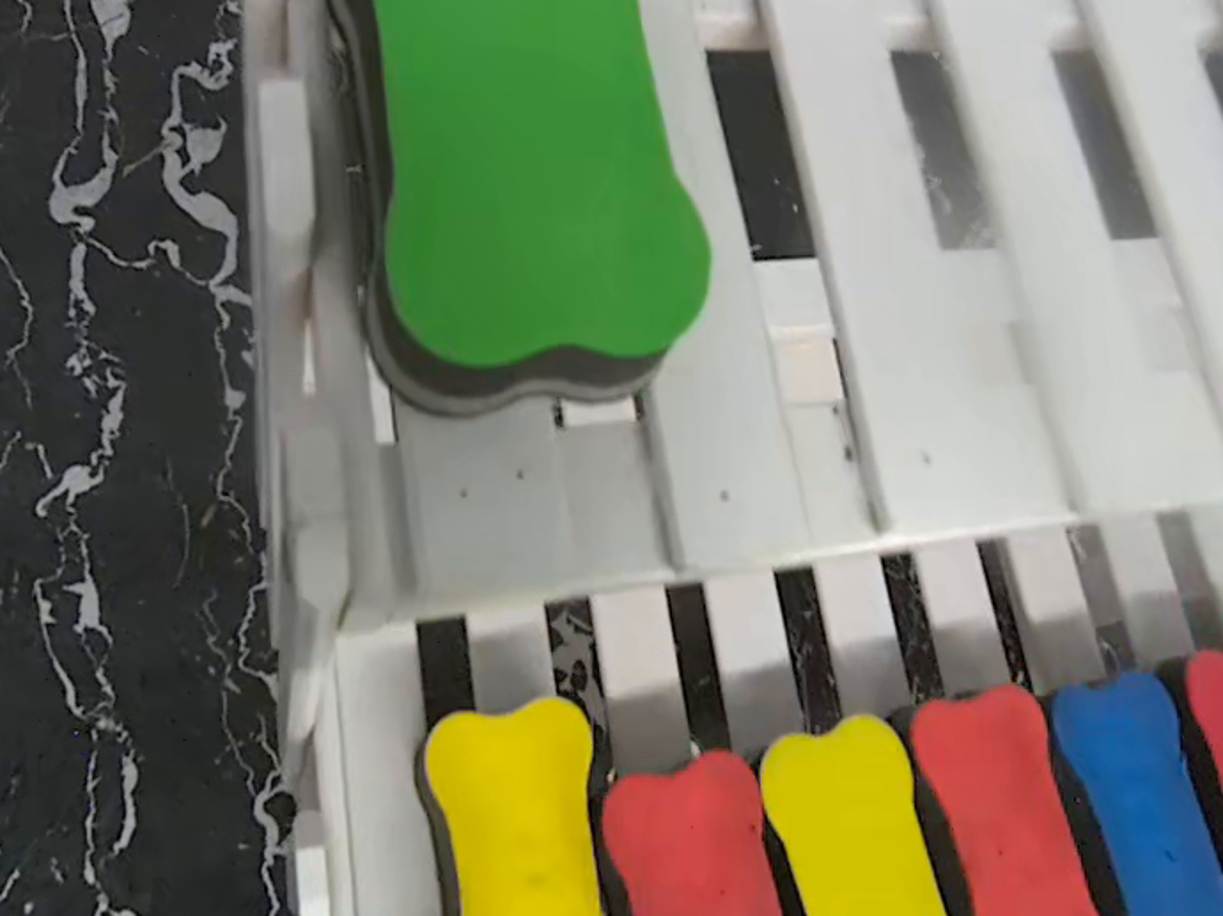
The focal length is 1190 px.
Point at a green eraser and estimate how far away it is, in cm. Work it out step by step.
Pixel: (546, 232)
Endpoints: (381, 108), (653, 80)
Apparent size = sqrt((653 - 381)^2 + (108 - 80)^2) = 273 px
Actual size: about 3.3 cm
Distance from the camera = focal length * actual size / apparent size = 1190 * 3.3 / 273 = 14.4 cm
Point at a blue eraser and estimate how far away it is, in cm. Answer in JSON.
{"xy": [1113, 720], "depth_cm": 29.7}
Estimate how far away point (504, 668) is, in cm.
28.3
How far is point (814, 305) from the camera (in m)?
0.174
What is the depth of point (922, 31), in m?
0.197
